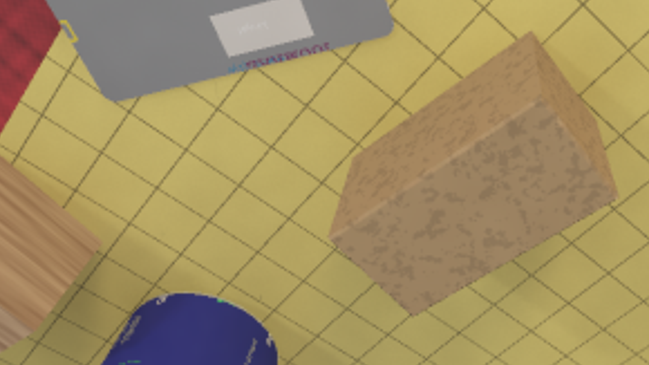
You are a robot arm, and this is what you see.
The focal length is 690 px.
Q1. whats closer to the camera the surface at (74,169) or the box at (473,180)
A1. The box at (473,180)

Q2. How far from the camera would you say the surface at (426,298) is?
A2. 0.178 metres

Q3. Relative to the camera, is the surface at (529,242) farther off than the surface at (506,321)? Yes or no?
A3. No

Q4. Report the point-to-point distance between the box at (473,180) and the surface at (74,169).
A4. 0.131 metres

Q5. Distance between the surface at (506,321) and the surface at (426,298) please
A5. 0.068 metres

